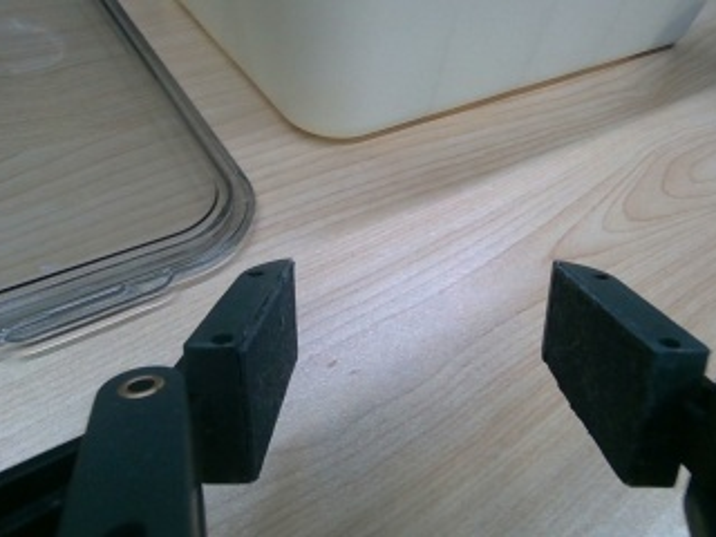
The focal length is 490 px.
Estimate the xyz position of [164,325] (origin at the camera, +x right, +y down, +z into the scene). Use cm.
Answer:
(-5.3, 1.6, 13.4)

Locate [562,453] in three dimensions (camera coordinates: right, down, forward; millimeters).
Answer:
(53, 48, 123)

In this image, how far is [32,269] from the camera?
0.459ft

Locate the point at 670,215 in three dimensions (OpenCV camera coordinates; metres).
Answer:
(0.126, -0.021, 0.191)

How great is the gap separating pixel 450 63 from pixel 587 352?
144 mm

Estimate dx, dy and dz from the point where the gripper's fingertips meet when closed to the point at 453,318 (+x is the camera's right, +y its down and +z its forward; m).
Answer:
(0.015, 0.008, 0.033)

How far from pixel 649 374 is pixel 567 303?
0.083ft

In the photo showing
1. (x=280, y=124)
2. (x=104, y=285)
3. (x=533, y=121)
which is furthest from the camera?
(x=533, y=121)

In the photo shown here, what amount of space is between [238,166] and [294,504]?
11.6cm

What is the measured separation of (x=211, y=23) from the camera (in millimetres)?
220

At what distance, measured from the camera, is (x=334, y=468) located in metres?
0.115

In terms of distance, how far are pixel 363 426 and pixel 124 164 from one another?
0.123m

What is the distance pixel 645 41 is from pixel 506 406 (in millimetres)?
250

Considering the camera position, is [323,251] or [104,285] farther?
[323,251]

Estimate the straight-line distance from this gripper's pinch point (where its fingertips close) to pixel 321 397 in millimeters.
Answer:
37

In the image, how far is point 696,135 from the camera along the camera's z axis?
23.4 centimetres

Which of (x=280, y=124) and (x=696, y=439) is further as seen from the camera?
(x=280, y=124)

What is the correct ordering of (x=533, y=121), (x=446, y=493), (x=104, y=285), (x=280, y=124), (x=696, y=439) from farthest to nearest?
(x=533, y=121)
(x=280, y=124)
(x=104, y=285)
(x=446, y=493)
(x=696, y=439)

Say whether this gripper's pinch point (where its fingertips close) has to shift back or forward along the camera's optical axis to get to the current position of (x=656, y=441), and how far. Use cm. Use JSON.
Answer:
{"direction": "back", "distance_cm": 4.4}

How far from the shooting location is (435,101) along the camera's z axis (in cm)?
20.2

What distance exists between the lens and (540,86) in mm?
245

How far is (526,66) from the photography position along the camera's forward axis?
0.723ft

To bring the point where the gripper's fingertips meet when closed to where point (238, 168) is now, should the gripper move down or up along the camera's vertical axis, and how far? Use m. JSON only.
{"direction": "up", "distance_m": 0.043}

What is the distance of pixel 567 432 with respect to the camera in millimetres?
126

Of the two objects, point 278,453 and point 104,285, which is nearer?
point 278,453

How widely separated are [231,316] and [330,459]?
56 millimetres

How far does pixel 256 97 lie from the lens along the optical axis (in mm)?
209
